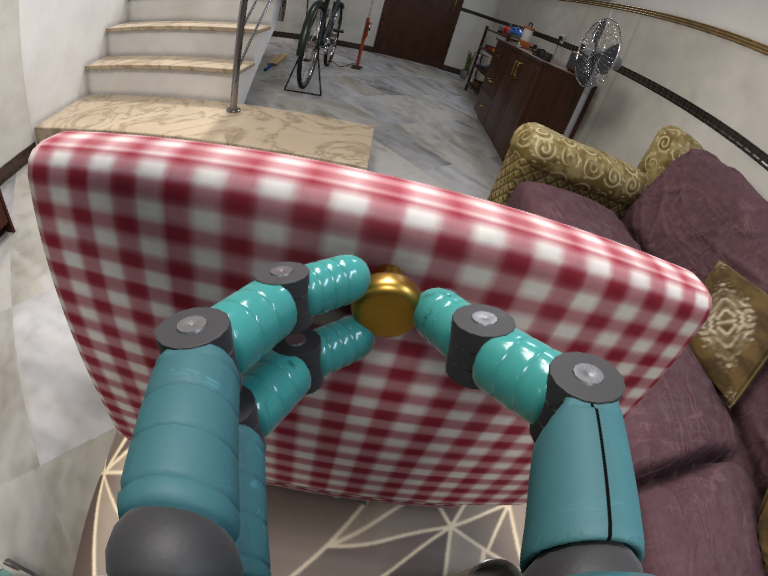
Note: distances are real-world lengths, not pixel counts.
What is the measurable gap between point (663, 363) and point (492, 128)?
2877 mm

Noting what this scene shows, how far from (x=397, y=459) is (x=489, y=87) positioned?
3.334m

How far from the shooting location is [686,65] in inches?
46.97

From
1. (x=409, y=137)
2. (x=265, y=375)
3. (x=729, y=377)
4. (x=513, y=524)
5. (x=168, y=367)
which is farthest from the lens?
(x=409, y=137)

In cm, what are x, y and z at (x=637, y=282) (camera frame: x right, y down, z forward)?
(11.1, -0.2, 14.1)

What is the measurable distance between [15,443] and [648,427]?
1.451m

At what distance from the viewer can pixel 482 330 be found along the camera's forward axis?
0.099 m

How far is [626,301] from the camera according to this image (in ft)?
0.474

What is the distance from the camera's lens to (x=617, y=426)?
64mm

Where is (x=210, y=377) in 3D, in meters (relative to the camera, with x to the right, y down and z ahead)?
(-0.031, 0.016, 0.062)

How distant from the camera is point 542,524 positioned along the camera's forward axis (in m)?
0.050

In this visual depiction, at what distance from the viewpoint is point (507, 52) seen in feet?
8.257

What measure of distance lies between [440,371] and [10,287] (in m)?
1.518

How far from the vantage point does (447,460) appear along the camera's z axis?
221mm

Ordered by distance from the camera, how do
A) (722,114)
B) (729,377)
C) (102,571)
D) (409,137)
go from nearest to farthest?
(102,571)
(729,377)
(722,114)
(409,137)

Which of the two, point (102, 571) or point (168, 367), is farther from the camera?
point (102, 571)

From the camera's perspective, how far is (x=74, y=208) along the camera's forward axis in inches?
4.86

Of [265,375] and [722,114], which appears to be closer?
[265,375]

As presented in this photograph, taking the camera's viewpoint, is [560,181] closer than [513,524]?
No

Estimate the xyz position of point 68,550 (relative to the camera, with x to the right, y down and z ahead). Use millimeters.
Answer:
(-700, 582, 488)

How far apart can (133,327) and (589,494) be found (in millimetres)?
196

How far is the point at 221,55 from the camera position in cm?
185.4

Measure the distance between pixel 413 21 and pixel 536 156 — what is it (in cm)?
455.3
